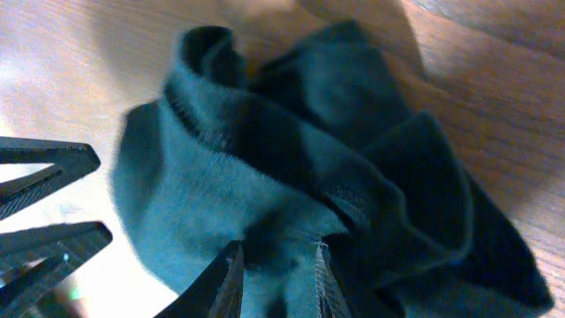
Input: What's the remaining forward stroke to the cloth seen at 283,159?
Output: About 1.8 cm.
